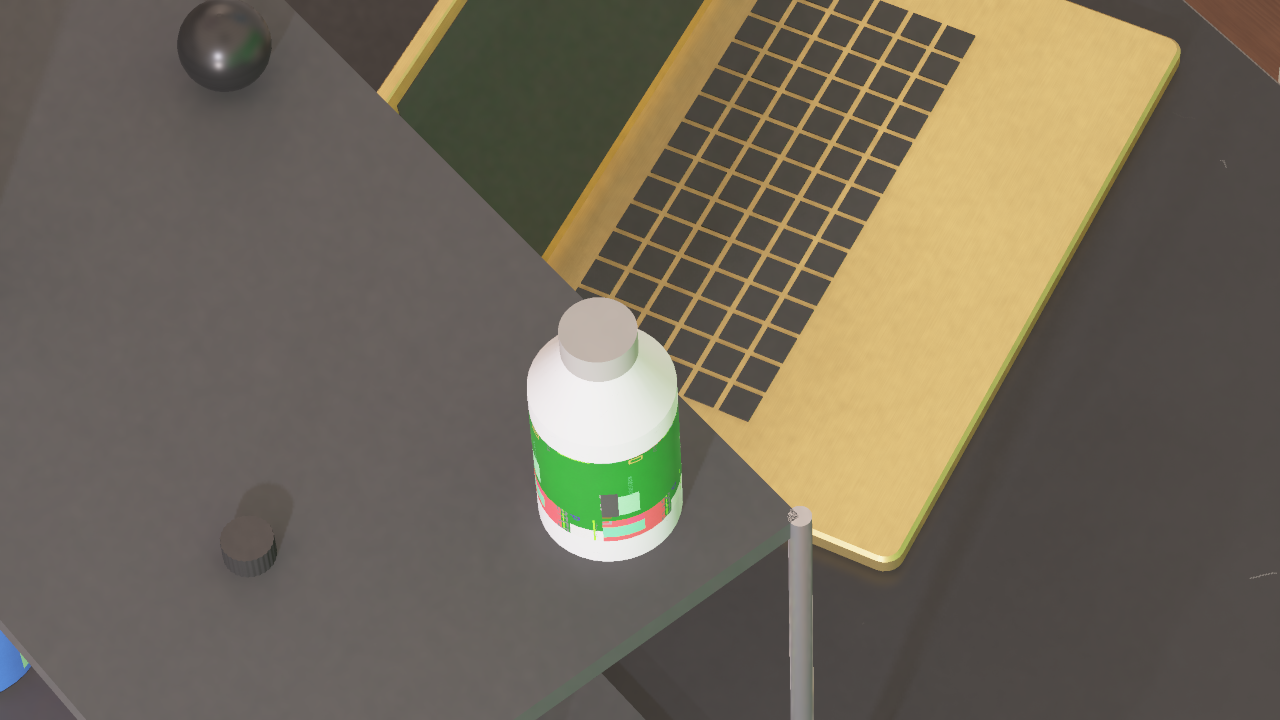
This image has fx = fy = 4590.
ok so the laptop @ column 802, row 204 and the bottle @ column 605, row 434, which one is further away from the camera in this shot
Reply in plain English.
As for the laptop @ column 802, row 204 and the bottle @ column 605, row 434, the farther away is the laptop.
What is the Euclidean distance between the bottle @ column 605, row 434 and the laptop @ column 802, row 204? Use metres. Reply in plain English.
The real-world distance between the bottle @ column 605, row 434 and the laptop @ column 802, row 204 is approximately 0.57m.
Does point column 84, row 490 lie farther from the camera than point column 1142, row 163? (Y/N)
N
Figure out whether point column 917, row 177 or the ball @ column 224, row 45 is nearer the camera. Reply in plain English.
Between point column 917, row 177 and the ball @ column 224, row 45, the nearer to the camera turns out to be the ball @ column 224, row 45.
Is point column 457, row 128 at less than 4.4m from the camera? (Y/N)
Y
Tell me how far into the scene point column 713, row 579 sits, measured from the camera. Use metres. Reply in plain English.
Looking through the camera, point column 713, row 579 is about 1.81m away.
